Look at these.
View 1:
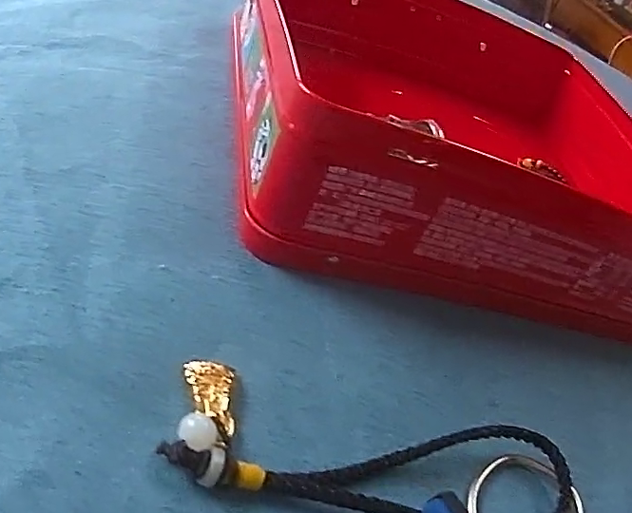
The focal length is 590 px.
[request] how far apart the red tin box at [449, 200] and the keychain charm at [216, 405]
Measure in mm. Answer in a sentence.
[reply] Taking depth into account, the red tin box at [449, 200] and the keychain charm at [216, 405] are 105 mm apart.
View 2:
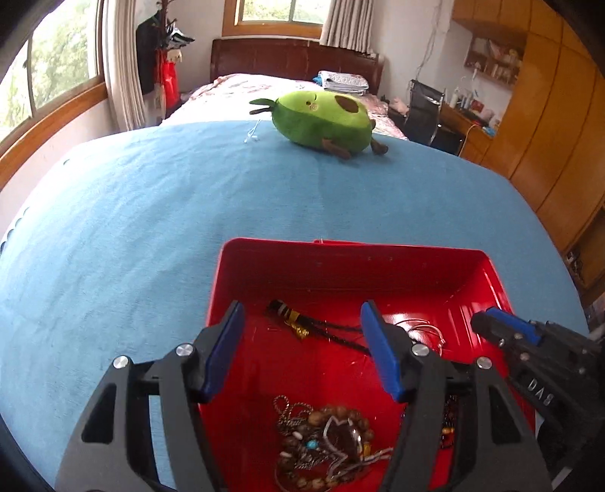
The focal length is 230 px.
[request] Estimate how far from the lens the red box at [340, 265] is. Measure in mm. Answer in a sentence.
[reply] From the lens, the red box at [340, 265] is about 183 mm away.
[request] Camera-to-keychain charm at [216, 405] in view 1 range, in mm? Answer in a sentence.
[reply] As far as I can tell, the keychain charm at [216, 405] in view 1 is 161 mm from the camera.
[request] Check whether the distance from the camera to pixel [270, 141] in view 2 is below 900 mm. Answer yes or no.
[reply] Yes.
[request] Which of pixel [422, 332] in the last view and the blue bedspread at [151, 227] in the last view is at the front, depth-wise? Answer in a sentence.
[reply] Between pixel [422, 332] in the last view and the blue bedspread at [151, 227] in the last view, the one more in the foreground is pixel [422, 332] in the last view.
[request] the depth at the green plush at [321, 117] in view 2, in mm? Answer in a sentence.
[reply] The green plush at [321, 117] in view 2 sits 327 mm from the camera.
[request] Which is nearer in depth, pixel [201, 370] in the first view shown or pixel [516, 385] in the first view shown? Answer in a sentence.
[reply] Of pixel [201, 370] in the first view shown and pixel [516, 385] in the first view shown, the one in front from the camera's view is pixel [201, 370] in the first view shown.
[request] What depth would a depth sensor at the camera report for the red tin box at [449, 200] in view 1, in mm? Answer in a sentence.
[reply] Looking through the camera, the red tin box at [449, 200] in view 1 is about 201 mm away.
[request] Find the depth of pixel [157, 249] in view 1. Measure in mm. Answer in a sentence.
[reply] The estimated depth of pixel [157, 249] in view 1 from the camera is 199 mm.
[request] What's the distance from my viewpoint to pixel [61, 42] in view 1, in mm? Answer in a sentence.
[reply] Pixel [61, 42] in view 1 has a depth from the camera of 285 mm.
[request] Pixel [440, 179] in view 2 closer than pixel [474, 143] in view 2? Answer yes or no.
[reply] Yes.
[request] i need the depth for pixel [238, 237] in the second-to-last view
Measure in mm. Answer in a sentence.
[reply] The distance between the lens and pixel [238, 237] in the second-to-last view is 217 mm.
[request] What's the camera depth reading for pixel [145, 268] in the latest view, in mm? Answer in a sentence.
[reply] The distance from the camera to pixel [145, 268] in the latest view is 198 mm.
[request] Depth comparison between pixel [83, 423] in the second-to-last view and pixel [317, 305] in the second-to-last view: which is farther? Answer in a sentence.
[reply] Of pixel [83, 423] in the second-to-last view and pixel [317, 305] in the second-to-last view, the one with the larger depth is pixel [317, 305] in the second-to-last view.
